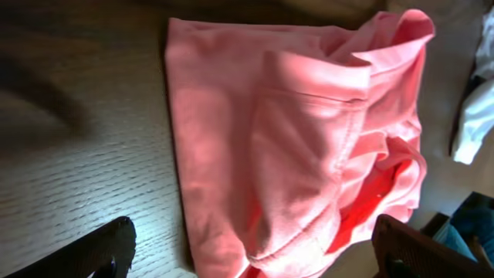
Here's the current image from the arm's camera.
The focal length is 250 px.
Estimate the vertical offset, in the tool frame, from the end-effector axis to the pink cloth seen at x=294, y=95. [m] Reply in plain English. Move 0.042 m up.
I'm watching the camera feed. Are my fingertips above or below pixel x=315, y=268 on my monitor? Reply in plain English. The fingertips appear above pixel x=315, y=268 in the shot.
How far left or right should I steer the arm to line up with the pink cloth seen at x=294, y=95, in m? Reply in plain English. Something like 0.020 m right.
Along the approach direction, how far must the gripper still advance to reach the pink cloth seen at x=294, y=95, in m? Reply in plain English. 0.033 m more.
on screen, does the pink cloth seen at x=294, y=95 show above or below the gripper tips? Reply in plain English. The pink cloth seen at x=294, y=95 appears above the gripper tips in the picture.
